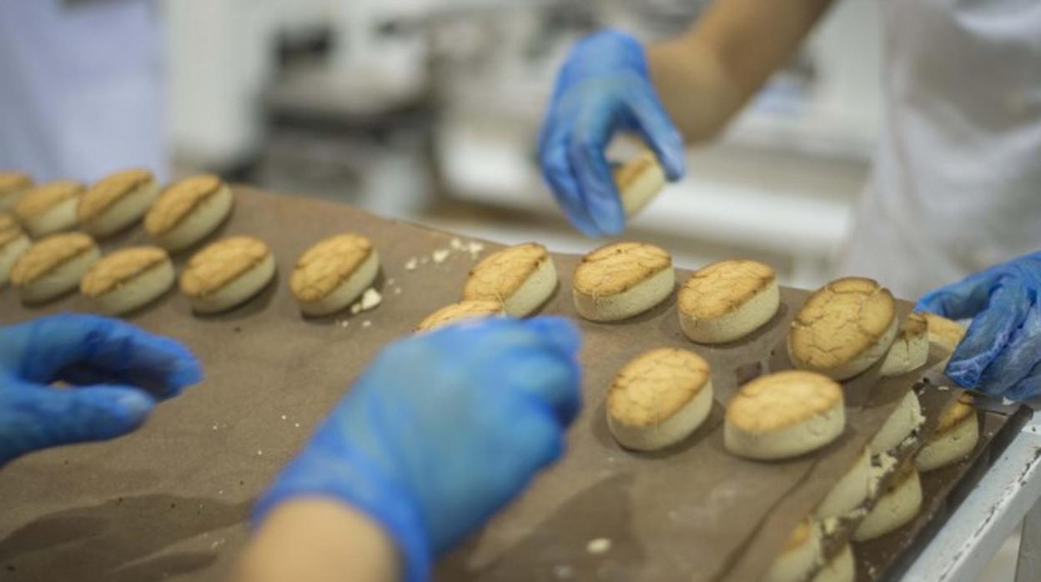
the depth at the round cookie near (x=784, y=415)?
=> It's 95.4 cm away.
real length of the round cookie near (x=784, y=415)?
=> 6.5 cm or so.
